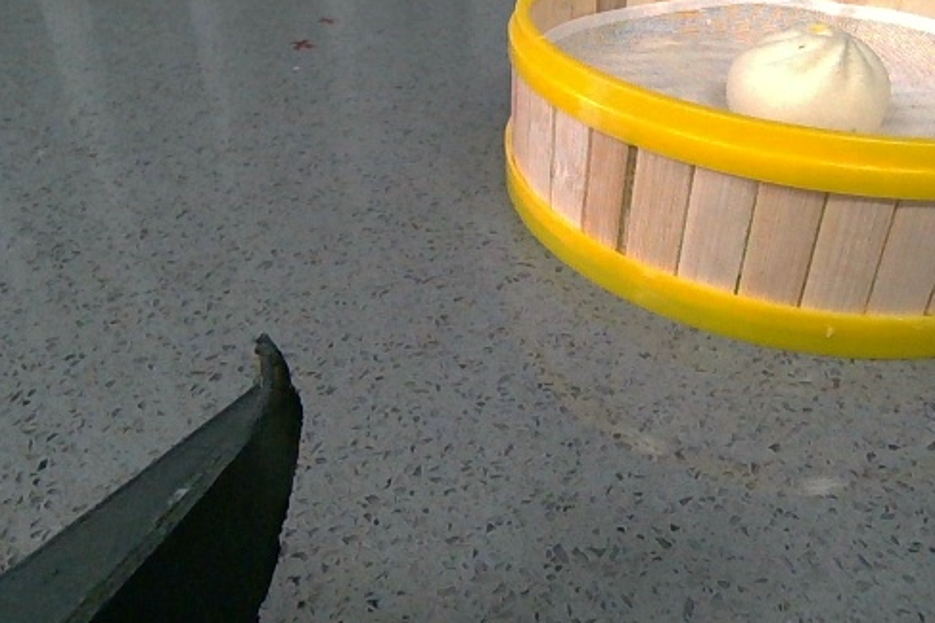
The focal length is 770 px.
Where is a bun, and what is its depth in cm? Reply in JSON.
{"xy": [809, 77], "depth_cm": 26.6}
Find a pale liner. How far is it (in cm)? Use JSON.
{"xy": [660, 58], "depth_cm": 35.2}
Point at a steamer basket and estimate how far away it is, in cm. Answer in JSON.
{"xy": [776, 240], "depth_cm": 20.7}
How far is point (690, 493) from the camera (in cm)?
17.7
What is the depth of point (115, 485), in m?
0.172
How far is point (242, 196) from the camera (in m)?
0.288
